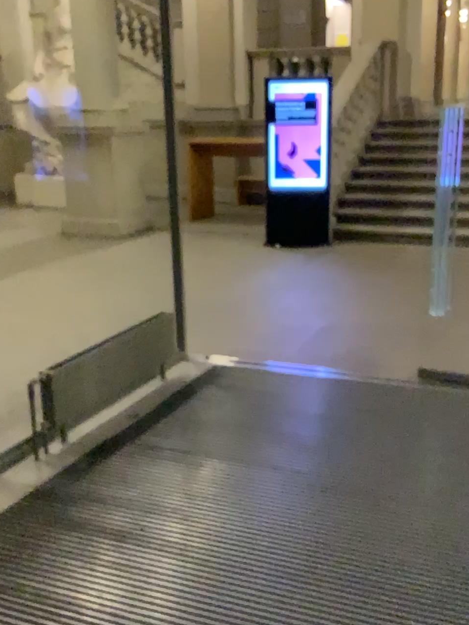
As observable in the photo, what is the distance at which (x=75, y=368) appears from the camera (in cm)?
394

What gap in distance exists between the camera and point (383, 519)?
3.04 meters

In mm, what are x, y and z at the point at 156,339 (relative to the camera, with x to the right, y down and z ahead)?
(-462, 160, 4668)

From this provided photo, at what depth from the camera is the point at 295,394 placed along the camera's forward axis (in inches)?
171

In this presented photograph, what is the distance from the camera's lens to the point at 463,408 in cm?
410

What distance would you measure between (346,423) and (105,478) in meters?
1.26

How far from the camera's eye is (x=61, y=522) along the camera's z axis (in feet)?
10.1

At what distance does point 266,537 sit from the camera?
294cm

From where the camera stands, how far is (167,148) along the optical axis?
15.9 feet

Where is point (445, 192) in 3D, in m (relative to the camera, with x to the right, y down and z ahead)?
(1.18, -0.67, 4.38)

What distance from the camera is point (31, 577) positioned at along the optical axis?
8.90 feet

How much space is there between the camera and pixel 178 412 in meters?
4.15

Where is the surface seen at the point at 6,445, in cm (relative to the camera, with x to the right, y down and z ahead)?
(-110, 64, 382)
